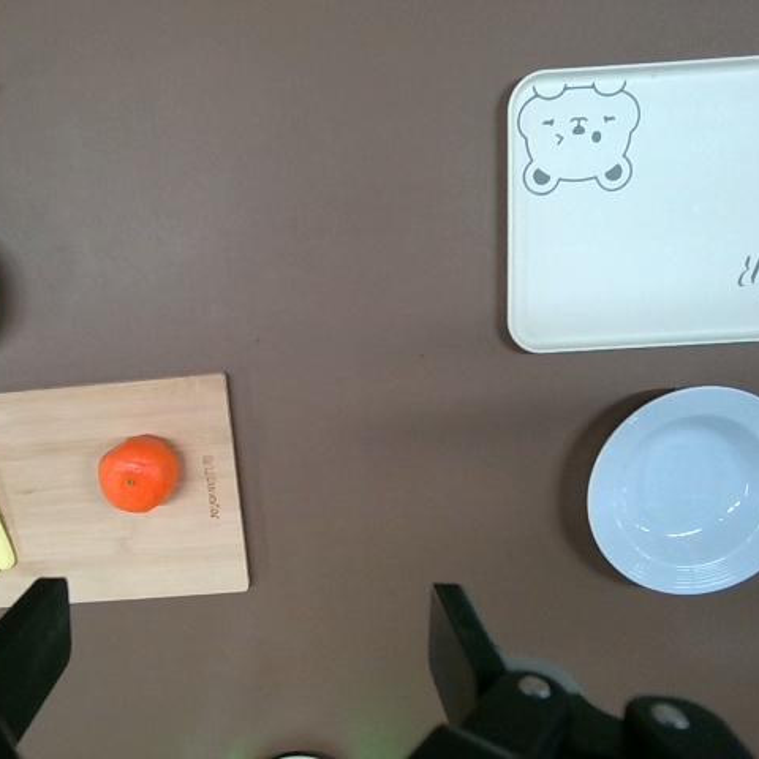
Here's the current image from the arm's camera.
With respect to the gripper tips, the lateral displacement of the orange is 13.4 cm to the left.
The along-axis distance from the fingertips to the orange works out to 41.4 cm.
